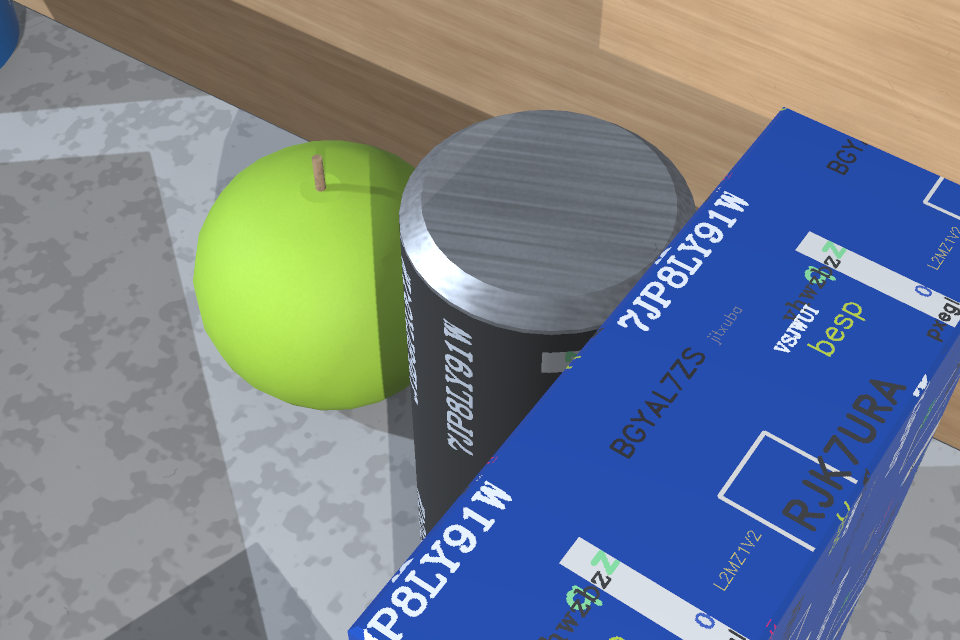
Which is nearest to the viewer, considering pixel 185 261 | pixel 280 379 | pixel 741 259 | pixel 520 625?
pixel 520 625

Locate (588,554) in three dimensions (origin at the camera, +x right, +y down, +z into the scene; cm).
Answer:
(1.2, 2.5, 14.8)

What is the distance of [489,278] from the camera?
0.768ft

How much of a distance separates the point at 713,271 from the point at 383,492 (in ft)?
0.674

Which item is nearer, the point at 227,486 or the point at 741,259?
the point at 741,259

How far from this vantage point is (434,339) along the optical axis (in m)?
0.249

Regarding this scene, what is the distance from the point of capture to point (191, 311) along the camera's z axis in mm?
402

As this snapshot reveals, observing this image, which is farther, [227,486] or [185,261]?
[185,261]

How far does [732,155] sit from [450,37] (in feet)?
0.676

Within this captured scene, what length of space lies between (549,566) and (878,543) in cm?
10.2

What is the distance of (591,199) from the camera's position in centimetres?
24.5

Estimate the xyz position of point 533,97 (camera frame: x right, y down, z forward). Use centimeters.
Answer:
(3.5, -14.6, 91.8)

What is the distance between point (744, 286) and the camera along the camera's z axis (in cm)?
17.1

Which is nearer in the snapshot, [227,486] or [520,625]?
[520,625]

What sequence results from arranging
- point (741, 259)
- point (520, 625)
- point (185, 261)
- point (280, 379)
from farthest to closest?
point (185, 261) → point (280, 379) → point (741, 259) → point (520, 625)

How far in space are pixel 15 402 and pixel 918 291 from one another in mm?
279

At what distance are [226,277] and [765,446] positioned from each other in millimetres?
207

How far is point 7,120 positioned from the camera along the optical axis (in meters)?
0.451

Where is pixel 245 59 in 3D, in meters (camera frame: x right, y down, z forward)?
(-0.180, -0.200, 1.072)

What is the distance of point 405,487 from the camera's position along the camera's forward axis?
36.5cm

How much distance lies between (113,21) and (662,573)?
1.078 meters

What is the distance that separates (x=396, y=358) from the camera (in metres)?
0.345

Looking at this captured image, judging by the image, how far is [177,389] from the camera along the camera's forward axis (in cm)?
38.4
